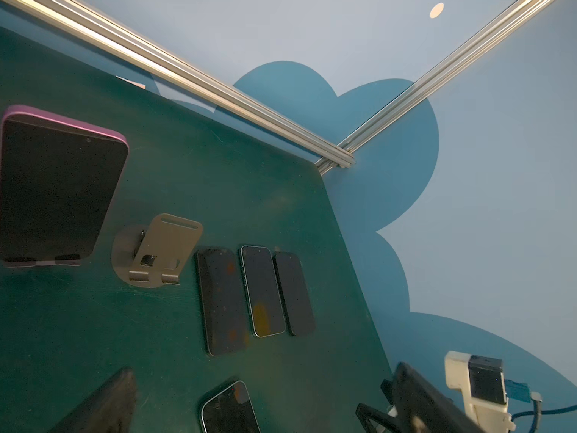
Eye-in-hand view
- fingertip approach offset of the empty grey stand at column 158, row 249: 18 cm.
- sideways alignment to the phone stand at column 36, row 262: Left 21 cm.
- the phone stand at column 36, row 262 forward separation from fingertips along the tool axis: 14 cm.
